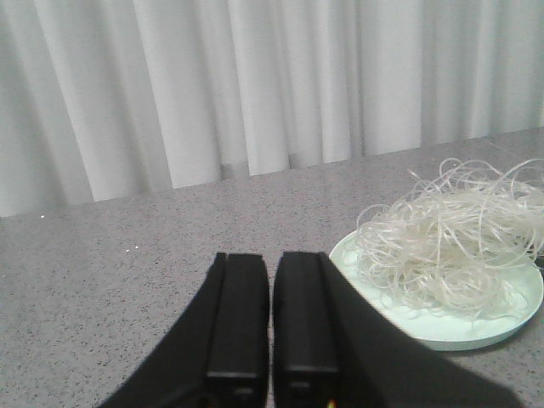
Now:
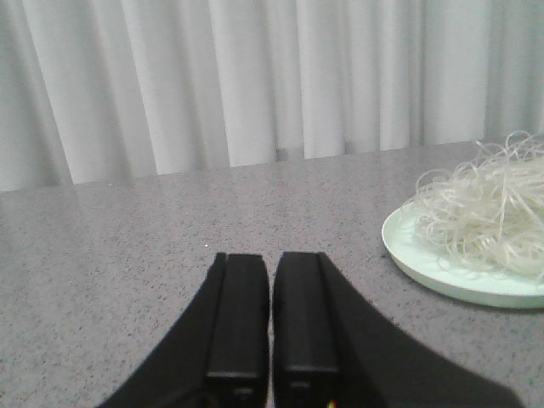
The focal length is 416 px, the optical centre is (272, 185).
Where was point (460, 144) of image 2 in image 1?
[399, 152]
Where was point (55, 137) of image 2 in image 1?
out of view
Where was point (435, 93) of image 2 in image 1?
[373, 104]
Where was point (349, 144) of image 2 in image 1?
[293, 156]
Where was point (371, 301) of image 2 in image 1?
hidden
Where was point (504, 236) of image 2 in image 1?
[441, 273]
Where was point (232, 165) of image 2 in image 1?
[175, 186]
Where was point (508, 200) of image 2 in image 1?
[443, 236]
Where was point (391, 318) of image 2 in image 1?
hidden
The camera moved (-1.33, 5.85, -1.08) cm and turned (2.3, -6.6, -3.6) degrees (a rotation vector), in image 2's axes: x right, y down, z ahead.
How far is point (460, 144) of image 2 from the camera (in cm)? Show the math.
In image 1: (399, 152)
Lens distortion: small
Corrected for the turn = (399, 152) rotated by (-2.3, 6.6, 3.6) degrees = (455, 178)
Disparity in y = 178 − 144 = 34 px
Pixels from centre = 178 − 185 = -7 px
Depth = (focal length × move down − pixels from centre × move ahead) ÷ disparity = (416 × 5.85 − (-7) × (-1.08)) ÷ 34 = (2433.6 − 7.56) ÷ 34 = 2426.04 ÷ 34 = 71.4 cm
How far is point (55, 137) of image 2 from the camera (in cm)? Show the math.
In image 1: out of view, so can't triangulate
Depth ≈ 74.1 cm
